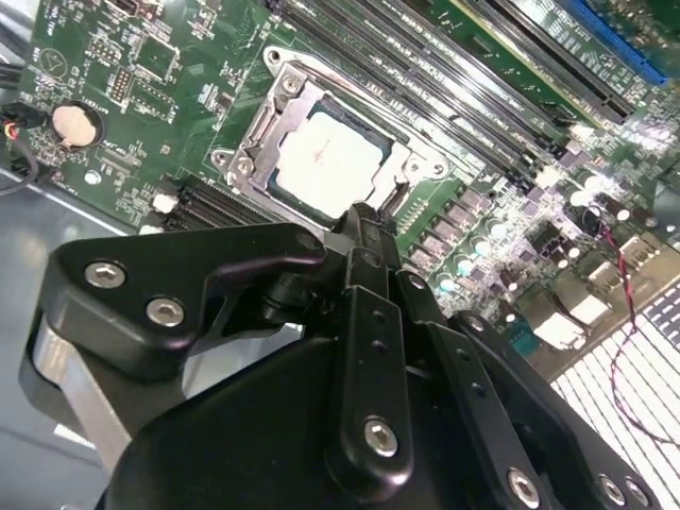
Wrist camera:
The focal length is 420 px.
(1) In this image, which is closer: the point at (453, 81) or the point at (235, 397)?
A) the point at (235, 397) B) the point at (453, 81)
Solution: A
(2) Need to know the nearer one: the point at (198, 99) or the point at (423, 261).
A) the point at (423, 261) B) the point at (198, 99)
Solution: B
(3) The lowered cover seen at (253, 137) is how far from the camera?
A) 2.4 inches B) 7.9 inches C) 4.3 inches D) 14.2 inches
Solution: B
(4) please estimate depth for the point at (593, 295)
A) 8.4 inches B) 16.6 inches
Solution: A
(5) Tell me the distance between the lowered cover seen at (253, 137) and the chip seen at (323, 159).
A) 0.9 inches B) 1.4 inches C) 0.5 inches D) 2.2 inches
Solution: B
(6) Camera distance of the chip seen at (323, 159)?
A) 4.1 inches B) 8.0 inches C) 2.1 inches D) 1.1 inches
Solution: B
